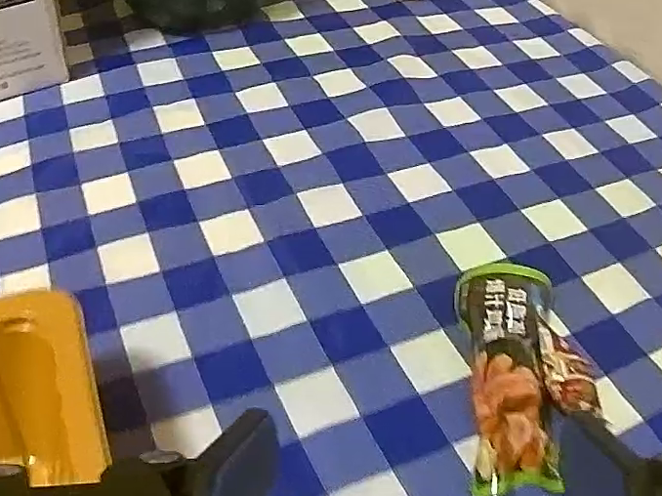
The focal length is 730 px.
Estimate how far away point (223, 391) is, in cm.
29.5
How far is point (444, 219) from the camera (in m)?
0.390
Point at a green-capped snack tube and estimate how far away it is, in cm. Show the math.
Position in the image: (535, 376)
Edges: (471, 382), (595, 372)
Apparent span = sqrt((595 - 471)**2 + (382 - 372)**2) = 124 px
Physical span ~ 5.3 cm
Depth = focal length * physical span / apparent span = 730 * 5.3 / 124 = 31.2 cm
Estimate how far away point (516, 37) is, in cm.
55.6
